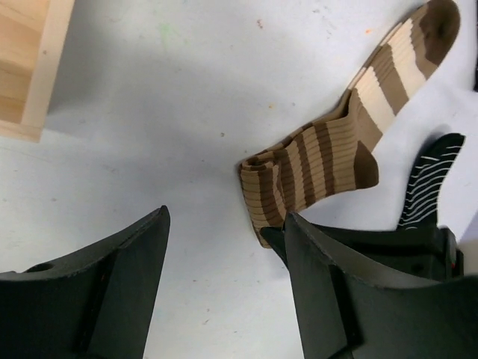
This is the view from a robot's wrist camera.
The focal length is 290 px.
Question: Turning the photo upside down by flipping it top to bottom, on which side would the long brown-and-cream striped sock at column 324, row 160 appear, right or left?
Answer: right

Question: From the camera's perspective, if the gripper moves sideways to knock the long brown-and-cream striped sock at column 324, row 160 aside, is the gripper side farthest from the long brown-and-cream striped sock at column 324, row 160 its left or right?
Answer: left

